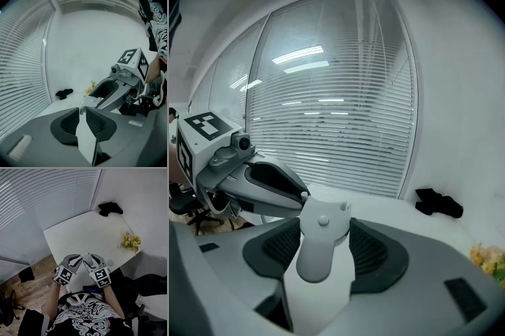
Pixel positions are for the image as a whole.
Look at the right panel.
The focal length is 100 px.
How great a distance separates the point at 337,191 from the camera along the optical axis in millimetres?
516

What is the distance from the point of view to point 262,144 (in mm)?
580

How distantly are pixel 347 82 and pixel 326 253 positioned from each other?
620 millimetres

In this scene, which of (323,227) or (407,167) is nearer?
(323,227)

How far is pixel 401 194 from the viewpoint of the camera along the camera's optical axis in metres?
0.492

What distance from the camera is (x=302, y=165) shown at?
56.9cm

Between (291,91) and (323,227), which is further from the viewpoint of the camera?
(291,91)

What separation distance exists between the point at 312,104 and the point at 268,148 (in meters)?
0.409

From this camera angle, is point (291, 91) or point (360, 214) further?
point (291, 91)

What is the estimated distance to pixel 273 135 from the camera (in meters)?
0.552

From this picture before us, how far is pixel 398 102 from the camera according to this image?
0.426 m

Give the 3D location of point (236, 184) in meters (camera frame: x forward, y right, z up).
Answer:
(0.076, -0.106, -0.018)

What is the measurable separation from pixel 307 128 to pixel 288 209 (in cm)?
50.4

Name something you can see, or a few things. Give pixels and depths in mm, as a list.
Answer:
- pale grey-white tape measure (318, 240): 77 mm

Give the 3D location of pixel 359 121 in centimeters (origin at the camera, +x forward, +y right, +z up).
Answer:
(47.2, 11.7, 23.1)

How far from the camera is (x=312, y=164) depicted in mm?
557

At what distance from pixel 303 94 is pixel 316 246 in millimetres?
632

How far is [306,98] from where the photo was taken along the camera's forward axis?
0.464 meters
